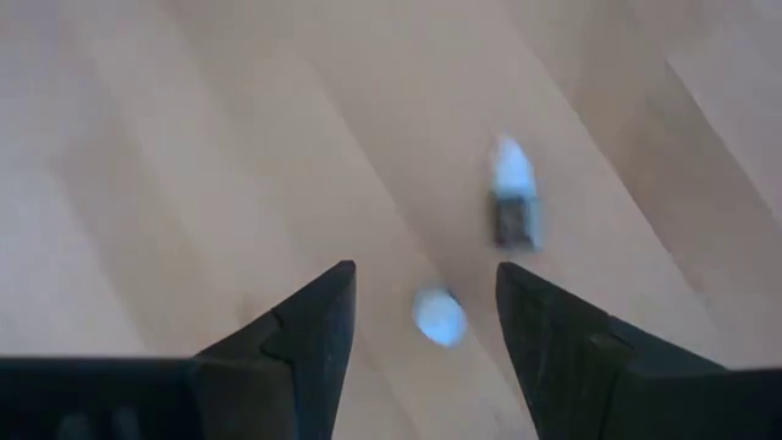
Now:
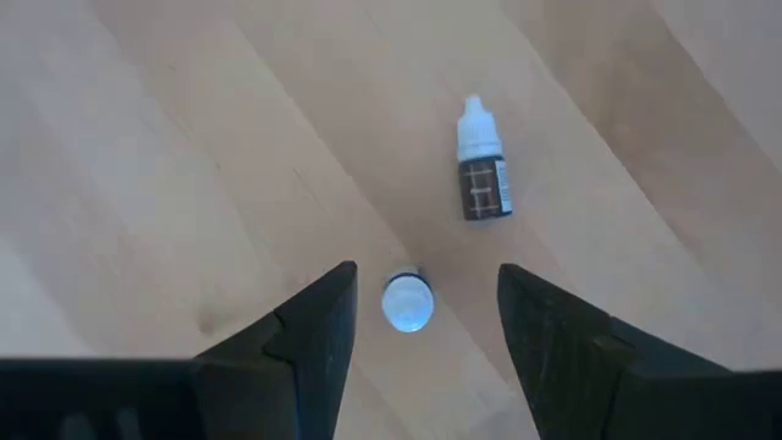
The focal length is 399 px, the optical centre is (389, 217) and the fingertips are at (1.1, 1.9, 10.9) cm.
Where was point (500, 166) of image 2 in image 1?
[533, 205]
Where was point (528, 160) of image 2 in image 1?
[558, 203]
